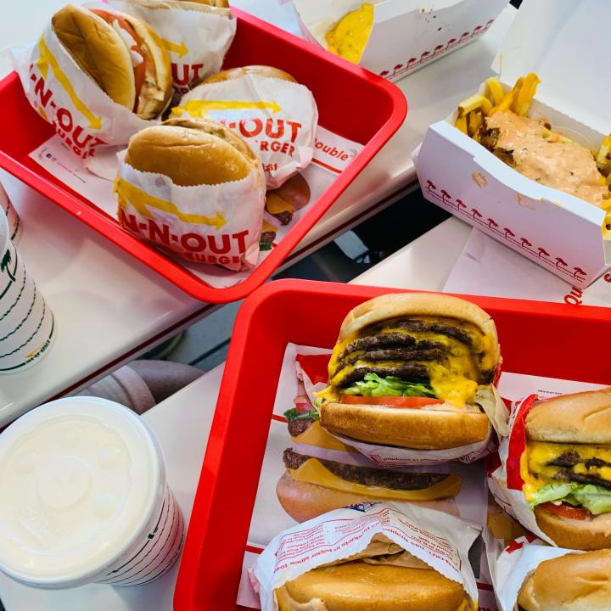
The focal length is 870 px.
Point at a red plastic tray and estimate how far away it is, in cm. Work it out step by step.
Location: (253, 42)
Endpoints: (8, 171), (406, 110)
Span in the image = √((406 - 8)² + (171 - 110)²) = 403 px
Physical span ≈ 30.7 cm
Depth = focal length · physical span / span in the image = 870 · 30.7 / 403 = 66.3 cm
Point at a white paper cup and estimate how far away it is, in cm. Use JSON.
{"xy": [77, 498], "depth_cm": 43.7}
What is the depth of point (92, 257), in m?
0.624
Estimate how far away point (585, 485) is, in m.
0.490
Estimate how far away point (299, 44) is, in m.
0.683
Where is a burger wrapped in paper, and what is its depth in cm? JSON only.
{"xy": [601, 472], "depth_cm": 48.6}
